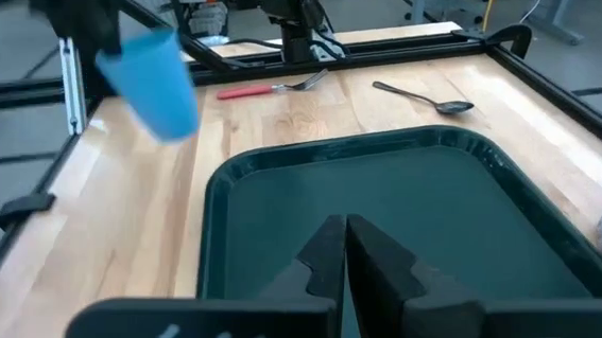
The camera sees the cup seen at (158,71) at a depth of 33 cm.
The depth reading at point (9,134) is 218 cm.
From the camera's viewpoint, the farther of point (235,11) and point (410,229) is point (235,11).
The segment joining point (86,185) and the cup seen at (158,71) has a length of 21 cm.
